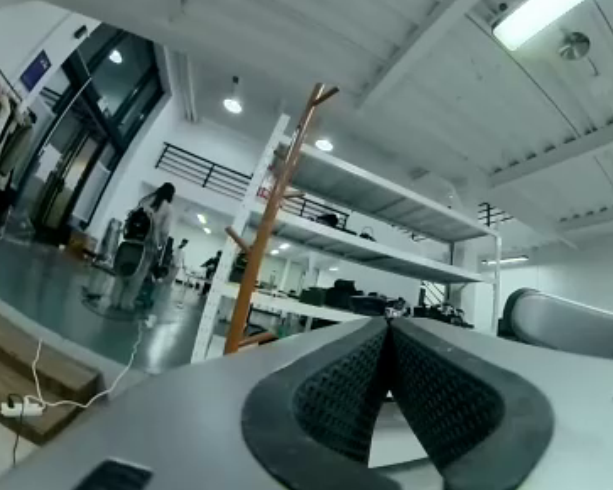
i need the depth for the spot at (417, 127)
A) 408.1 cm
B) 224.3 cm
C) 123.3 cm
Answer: B
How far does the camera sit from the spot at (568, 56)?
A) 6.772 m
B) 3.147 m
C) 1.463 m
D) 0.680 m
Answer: D
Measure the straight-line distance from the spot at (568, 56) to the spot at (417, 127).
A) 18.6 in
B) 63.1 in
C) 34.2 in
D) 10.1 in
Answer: B
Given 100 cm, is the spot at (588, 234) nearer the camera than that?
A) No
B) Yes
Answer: A
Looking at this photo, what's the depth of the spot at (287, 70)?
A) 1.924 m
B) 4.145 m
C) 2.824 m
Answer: A
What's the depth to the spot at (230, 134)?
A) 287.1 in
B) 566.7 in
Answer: A
